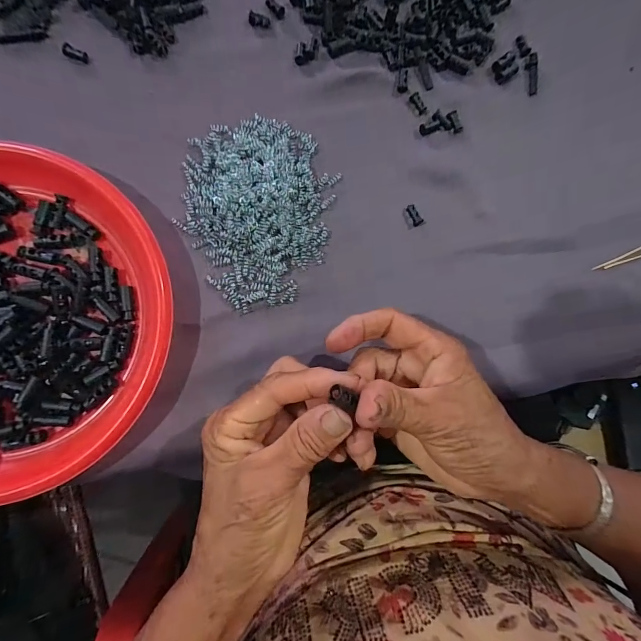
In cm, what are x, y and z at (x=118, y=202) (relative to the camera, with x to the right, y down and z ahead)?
(-13.9, -8.1, 24.5)

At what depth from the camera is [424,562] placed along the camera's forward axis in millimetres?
232

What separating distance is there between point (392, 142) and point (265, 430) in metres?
0.24

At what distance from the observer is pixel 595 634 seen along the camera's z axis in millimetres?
180

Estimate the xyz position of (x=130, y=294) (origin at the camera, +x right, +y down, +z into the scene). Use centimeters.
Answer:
(-13.7, -1.9, 25.6)

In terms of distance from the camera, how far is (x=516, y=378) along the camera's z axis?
0.28 meters

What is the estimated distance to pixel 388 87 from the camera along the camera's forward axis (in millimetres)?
291

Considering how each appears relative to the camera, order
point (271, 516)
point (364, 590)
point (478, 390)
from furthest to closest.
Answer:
point (364, 590)
point (478, 390)
point (271, 516)

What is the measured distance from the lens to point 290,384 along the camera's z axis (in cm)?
18.7

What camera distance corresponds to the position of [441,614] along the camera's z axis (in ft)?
0.64

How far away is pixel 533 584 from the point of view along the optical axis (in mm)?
213

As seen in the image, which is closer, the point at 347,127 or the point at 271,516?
the point at 271,516

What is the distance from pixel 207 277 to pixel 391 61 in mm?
229

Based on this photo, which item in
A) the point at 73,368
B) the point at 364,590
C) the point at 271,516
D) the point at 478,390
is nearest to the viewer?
the point at 271,516

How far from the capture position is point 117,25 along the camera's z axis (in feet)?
0.89

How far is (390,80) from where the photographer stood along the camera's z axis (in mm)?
291

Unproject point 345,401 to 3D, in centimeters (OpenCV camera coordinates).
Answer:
(1.3, 4.1, 18.1)

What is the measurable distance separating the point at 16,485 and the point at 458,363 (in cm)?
28.7

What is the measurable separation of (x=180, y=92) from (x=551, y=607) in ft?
1.37

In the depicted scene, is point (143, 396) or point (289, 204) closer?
point (143, 396)

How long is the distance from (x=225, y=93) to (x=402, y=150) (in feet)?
0.48

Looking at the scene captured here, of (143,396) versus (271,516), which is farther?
(143,396)

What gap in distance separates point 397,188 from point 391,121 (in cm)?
5.5
